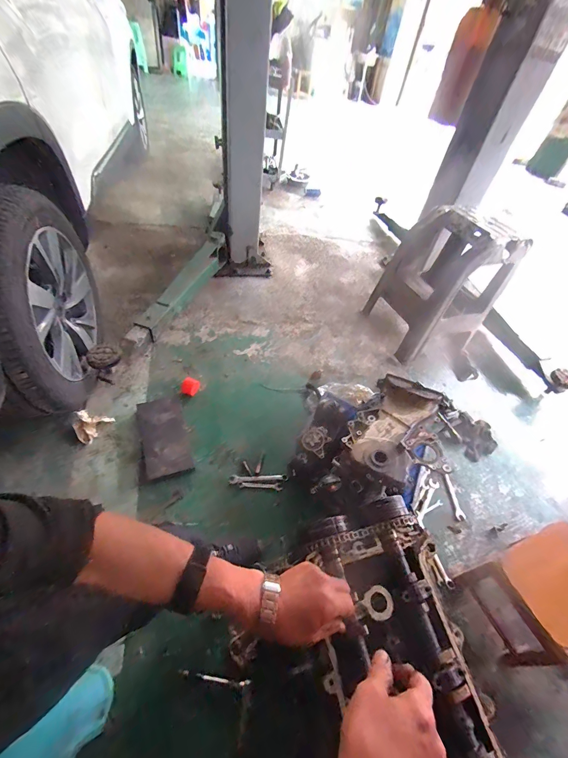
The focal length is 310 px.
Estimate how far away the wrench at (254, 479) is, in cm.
112.2
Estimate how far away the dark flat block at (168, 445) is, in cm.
114.0
